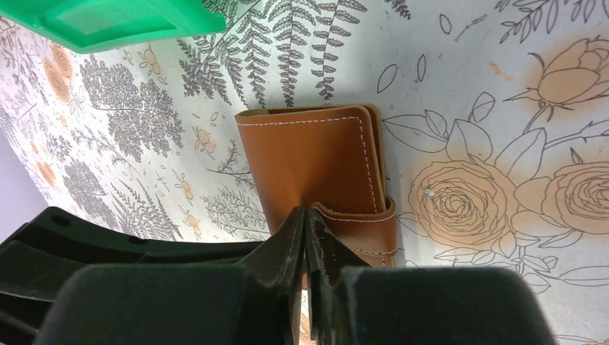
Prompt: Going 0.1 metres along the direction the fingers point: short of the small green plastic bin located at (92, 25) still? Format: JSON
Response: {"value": false}

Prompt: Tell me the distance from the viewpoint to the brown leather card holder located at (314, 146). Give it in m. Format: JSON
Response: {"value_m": 0.131}

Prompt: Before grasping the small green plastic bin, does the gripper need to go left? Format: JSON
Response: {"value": true}

